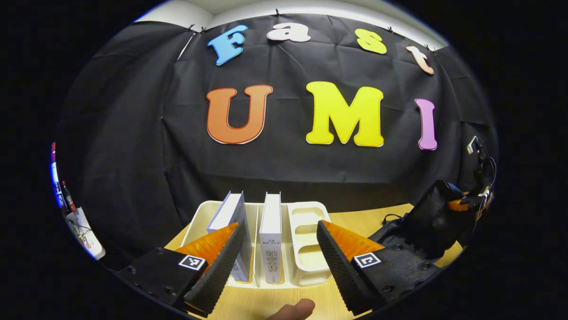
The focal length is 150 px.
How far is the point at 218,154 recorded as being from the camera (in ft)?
1.95

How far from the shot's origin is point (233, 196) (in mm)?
306

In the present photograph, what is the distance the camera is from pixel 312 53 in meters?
0.51

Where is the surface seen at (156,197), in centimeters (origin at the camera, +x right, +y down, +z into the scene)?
(-65.0, 21.5, 52.7)

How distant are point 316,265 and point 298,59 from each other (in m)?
0.80

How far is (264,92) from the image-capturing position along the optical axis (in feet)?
1.84

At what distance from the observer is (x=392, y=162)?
1.774 feet

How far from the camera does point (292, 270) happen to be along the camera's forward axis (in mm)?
248

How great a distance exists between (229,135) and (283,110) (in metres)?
0.25

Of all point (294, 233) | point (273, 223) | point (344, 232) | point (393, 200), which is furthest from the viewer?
point (393, 200)

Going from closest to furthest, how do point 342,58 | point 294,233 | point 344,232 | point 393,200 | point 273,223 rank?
point 344,232 < point 273,223 < point 294,233 < point 342,58 < point 393,200

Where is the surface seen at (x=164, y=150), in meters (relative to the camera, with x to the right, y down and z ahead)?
(-0.595, -0.059, 0.564)

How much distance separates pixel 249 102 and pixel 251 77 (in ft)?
0.44

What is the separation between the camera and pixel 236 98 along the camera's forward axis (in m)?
0.56

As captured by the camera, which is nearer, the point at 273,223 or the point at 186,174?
the point at 273,223

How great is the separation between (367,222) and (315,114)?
1.847 feet

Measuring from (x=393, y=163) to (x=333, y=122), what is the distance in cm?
35.2

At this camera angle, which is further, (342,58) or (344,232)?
(342,58)

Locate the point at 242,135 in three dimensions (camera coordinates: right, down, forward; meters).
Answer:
(-0.170, -0.112, 0.587)

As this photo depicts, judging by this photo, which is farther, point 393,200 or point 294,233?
point 393,200

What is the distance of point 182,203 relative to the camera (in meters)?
0.64

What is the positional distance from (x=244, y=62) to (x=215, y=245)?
0.75 metres

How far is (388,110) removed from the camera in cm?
50.8
